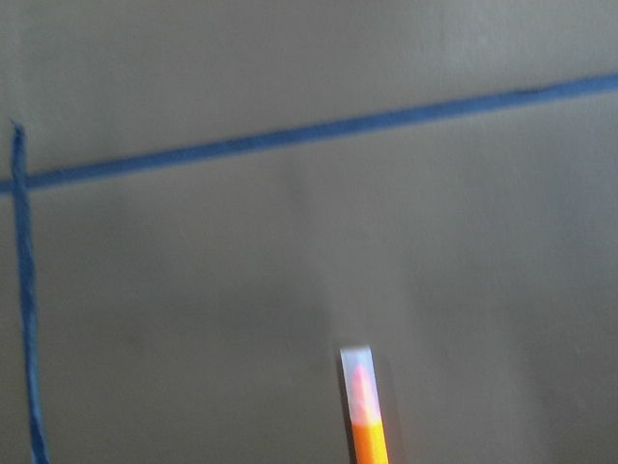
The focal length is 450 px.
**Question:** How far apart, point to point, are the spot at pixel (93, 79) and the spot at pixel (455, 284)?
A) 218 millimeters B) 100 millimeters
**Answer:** A

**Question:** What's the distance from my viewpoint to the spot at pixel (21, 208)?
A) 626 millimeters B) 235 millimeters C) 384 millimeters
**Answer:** B

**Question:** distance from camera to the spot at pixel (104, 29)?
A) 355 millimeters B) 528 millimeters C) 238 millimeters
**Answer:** C

